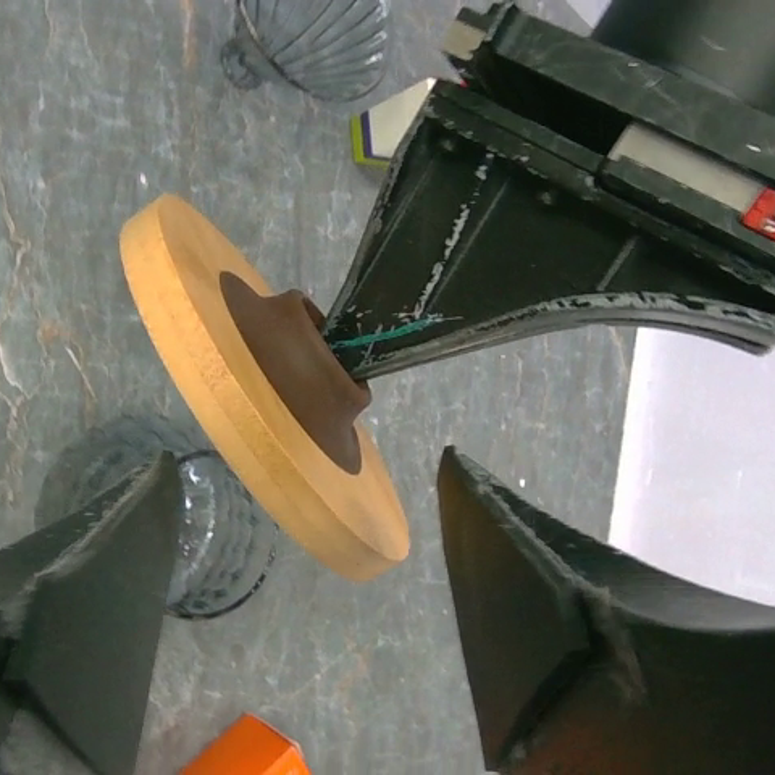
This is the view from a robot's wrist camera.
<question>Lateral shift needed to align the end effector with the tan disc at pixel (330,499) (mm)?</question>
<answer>right: 5</answer>
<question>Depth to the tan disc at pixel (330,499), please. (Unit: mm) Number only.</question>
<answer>157</answer>
